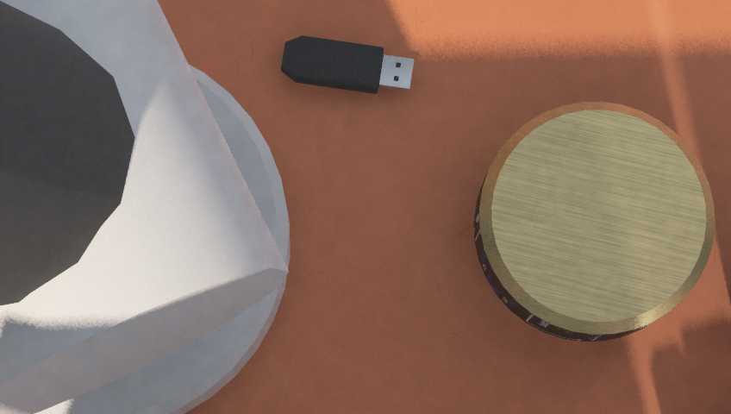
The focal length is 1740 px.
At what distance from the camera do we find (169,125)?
48.8 cm

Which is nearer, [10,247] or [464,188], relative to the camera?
[10,247]

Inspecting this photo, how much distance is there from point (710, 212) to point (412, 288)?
0.113m

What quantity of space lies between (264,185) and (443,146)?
3.07 inches

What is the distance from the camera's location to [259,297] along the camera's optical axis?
540mm

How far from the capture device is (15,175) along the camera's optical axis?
0.396 metres

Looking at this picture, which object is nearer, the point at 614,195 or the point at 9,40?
the point at 9,40

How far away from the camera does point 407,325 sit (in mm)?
650

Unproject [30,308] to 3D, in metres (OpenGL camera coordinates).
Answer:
(-0.088, -0.027, -0.460)

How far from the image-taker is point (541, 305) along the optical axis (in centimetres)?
61.7

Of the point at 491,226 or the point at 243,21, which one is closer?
the point at 491,226

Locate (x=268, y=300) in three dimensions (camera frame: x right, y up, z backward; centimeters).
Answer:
(-3.4, -3.3, -61.8)

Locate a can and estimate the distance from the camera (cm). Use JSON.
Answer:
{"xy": [594, 222], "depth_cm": 62.2}

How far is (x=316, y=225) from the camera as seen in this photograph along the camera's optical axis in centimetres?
65.6

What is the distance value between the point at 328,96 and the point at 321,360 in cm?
10.1

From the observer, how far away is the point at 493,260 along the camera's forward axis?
2.041 feet

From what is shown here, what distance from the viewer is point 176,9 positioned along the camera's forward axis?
2.198 feet

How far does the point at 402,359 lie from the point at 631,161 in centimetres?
11.2
